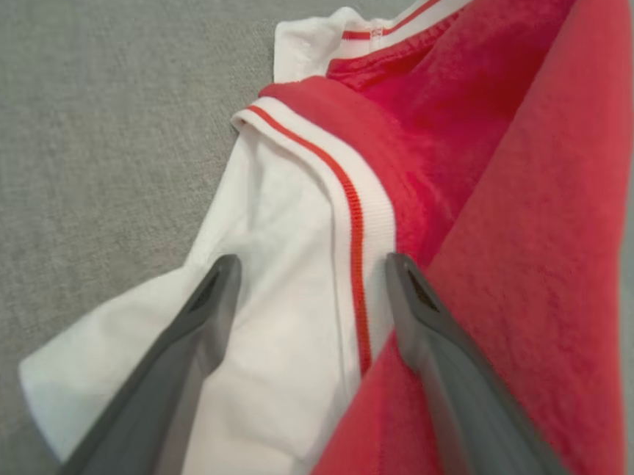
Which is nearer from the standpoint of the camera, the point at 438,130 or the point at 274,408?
the point at 274,408

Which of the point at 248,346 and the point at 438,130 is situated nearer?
the point at 248,346

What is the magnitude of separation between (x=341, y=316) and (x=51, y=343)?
0.08 m

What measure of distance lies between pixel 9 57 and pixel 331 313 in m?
0.14

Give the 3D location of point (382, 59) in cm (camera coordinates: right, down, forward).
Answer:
(2.8, -7.5, 15.3)

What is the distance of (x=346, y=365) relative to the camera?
10.0 cm

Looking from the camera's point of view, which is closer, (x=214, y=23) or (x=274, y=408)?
(x=274, y=408)

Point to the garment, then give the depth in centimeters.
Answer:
(512,192), 8.6 centimeters

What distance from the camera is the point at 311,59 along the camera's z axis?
0.17 metres

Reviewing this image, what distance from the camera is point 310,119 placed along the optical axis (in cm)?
13.0

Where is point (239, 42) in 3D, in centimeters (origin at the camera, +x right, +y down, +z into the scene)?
(-3.7, -9.3, 16.9)

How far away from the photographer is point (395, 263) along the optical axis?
9.9 cm

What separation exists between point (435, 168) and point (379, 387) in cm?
7.3

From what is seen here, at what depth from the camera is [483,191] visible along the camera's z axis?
0.306ft

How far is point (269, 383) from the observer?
3.65 inches

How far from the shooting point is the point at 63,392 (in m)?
0.08

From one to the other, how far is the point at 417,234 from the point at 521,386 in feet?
0.16

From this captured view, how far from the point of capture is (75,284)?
0.323 ft
